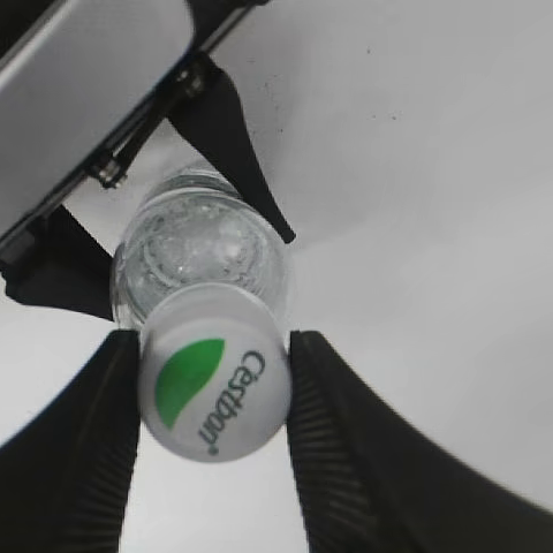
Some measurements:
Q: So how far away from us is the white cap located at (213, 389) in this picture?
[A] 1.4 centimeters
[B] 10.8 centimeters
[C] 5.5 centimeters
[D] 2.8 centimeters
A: [B] 10.8 centimeters
